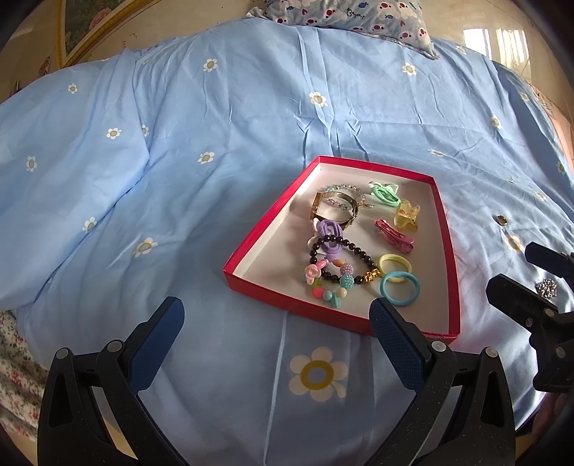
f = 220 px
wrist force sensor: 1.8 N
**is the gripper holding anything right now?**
no, nothing's in it

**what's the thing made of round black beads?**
a beaded bracelet

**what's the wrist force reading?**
The wrist force sensor reads 1.8 N.

**how far is it the blue flowered bedspread near column 215, row 143 to the spot near column 331, row 208
(Unit: centimetres) Reply in plain English.**
~40.9 centimetres

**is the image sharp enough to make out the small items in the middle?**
Yes, the small items in the middle are in clear focus.

